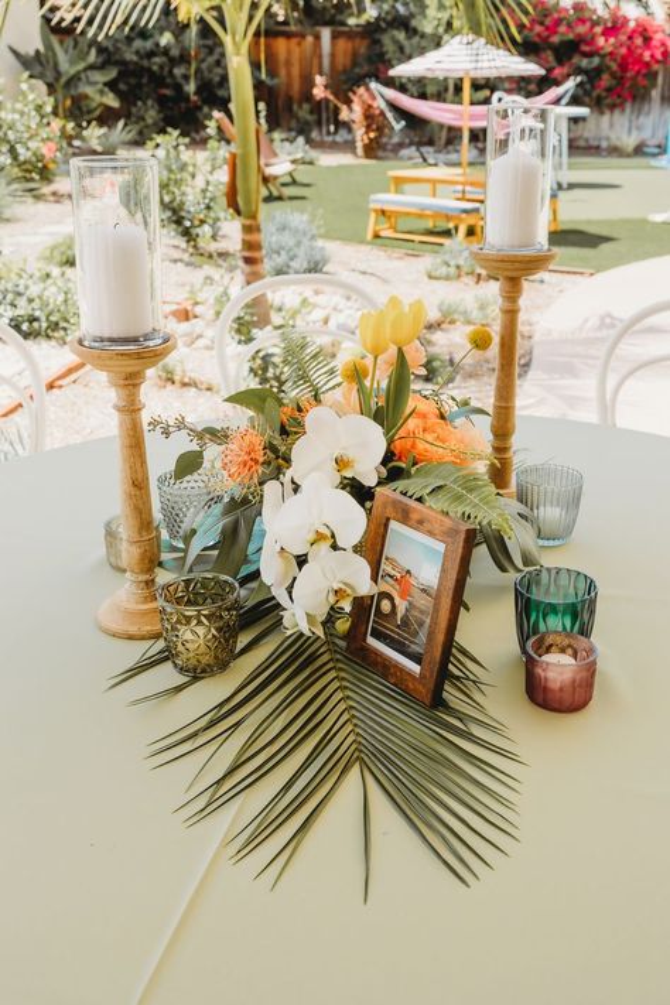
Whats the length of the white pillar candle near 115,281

0.4 ft.

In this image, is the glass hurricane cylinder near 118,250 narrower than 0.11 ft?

No.

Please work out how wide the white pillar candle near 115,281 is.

0.2 ft.

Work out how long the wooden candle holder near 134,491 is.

1.0 ft.

